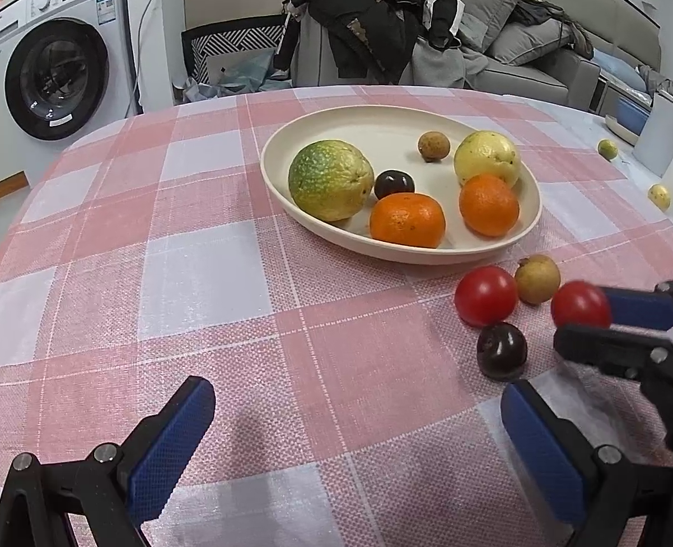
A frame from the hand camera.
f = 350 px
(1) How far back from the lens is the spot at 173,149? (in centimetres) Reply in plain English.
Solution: About 27.8 cm from the camera.
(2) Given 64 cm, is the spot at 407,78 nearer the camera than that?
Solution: no
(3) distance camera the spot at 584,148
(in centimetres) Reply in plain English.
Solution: The depth is 34.6 cm.
